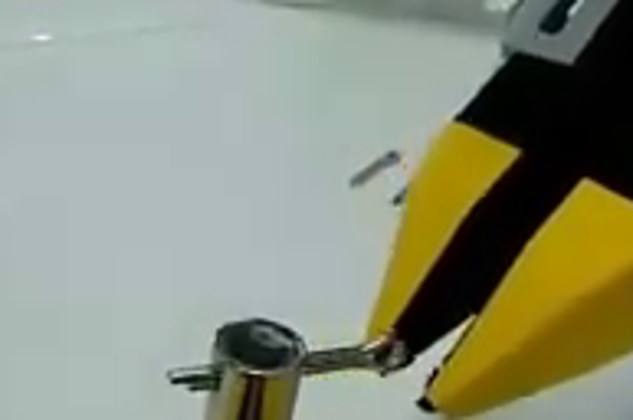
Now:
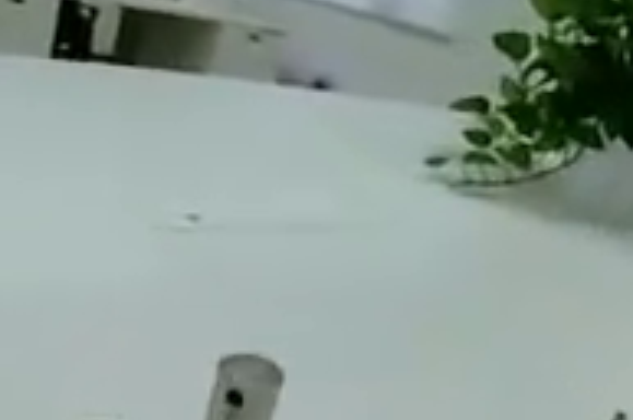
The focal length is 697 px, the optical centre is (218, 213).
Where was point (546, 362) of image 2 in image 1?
[314, 117]
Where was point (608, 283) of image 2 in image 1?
[425, 61]
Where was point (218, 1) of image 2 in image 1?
out of view
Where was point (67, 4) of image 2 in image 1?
out of view
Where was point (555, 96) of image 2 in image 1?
out of view
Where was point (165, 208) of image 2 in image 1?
out of view
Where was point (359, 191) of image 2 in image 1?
[153, 10]
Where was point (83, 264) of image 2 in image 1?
out of view
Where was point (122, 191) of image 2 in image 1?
out of view
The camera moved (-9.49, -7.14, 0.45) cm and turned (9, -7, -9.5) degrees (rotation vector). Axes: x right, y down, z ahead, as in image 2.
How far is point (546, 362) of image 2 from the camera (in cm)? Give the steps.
Match in image 1: (314, 117)
Lens distortion: too large to triangulate
Estimated depth ≈ 39.1 cm
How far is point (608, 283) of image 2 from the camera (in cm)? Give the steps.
Match in image 1: (425, 61)
Lens distortion: too large to triangulate
Estimated depth ≈ 58.1 cm
